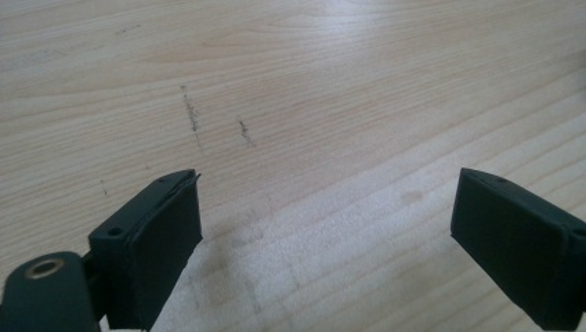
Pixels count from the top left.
<question>Tell me which of the surface at [86, 228] and the surface at [313, 65] is more distant from the lens. Reply in plain English.</question>
<answer>In terms of distance to the camera, between the surface at [86, 228] and the surface at [313, 65] the larger belongs to the surface at [313, 65].</answer>
<question>Calculate the distance from the surface at [313, 65] to the surface at [470, 238]. Reply in plain English.</question>
<answer>The distance separating the surface at [313, 65] and the surface at [470, 238] is roughly 4.4 inches.</answer>
<question>I need to know which of the surface at [470, 238] and the surface at [187, 103] is farther from the camera. Reply in plain English.</question>
<answer>In terms of distance to the camera, between the surface at [470, 238] and the surface at [187, 103] the larger belongs to the surface at [187, 103].</answer>
